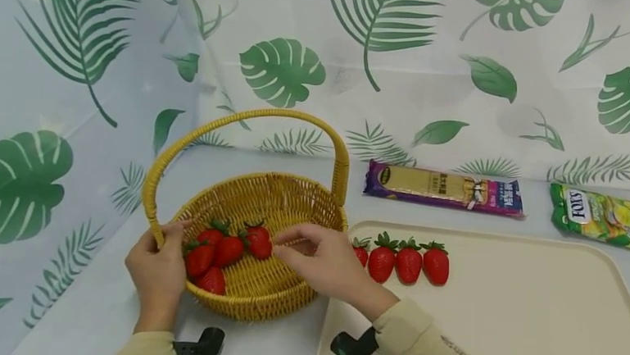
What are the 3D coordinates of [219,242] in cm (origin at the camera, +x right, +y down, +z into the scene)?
(-14.2, 10.8, 62.7)

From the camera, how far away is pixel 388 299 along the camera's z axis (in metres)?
0.44

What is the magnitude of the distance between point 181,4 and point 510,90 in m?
0.53

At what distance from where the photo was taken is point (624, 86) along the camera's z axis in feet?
1.83

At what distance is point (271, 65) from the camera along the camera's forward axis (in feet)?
2.22

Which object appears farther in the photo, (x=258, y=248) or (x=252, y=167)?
(x=252, y=167)

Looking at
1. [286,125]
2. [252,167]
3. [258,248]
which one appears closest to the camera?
[258,248]

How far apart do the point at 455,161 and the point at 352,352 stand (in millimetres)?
470

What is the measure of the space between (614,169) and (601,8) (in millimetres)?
353

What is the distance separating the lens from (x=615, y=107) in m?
0.58

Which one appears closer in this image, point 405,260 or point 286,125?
point 405,260

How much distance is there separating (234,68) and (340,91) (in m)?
0.19

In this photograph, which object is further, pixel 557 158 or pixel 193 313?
pixel 557 158

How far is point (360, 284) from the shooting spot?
0.44 meters

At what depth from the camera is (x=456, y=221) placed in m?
0.66

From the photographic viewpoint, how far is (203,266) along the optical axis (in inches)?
22.38

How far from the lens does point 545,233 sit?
63.3 centimetres

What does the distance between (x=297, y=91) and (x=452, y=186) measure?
1.136 ft

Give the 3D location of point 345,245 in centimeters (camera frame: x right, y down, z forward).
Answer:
(3.6, 8.7, 46.6)

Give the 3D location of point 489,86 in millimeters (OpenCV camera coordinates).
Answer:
(284, -164, 610)

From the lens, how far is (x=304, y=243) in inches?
19.45

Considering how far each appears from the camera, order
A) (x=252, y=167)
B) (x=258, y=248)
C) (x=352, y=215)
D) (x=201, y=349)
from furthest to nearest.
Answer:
(x=252, y=167) > (x=352, y=215) > (x=258, y=248) > (x=201, y=349)

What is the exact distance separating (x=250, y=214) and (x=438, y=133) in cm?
37.6
